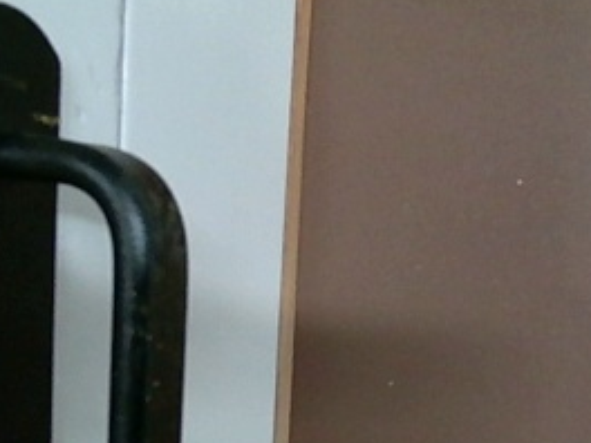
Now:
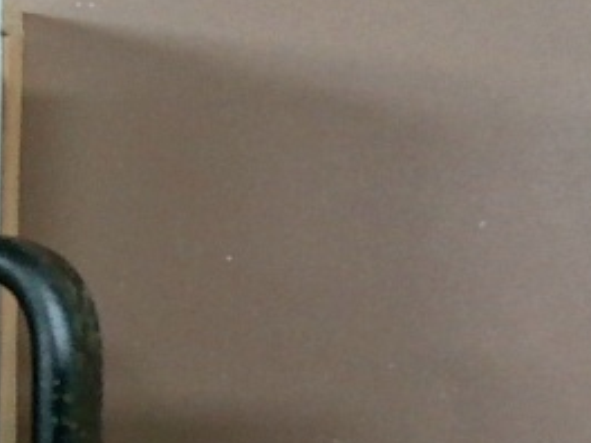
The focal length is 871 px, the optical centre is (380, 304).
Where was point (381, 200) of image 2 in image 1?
out of view
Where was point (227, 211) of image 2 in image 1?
[520, 132]
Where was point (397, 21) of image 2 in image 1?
out of view
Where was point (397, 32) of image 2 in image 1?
out of view
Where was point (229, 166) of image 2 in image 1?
[524, 84]
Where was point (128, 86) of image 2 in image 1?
out of view
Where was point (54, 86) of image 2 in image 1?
out of view
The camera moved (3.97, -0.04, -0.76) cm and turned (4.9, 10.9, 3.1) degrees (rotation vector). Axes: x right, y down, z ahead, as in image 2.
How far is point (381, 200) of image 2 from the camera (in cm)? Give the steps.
In image 1: out of view, so can't triangulate
Depth by eye ≈ 28.5 cm
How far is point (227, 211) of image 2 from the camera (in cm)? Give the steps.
In image 1: (520, 132)
Lens distortion: small
With the camera's turn undone = (520, 132) rotated by (-4.9, -10.9, -3.1) degrees = (345, 207)
Parallax in x = 345 - 227 = 118 px
Pixels from centre = 345 - 380 = -35 px
Depth = (focal length · move right - pixels from centre · move ahead) / parallax = (871 · 3.97 - (-35) · (-0.76)) / 118 = (3457.87 - 26.6) / 118 = 3431.27 / 118 = 29.1 cm
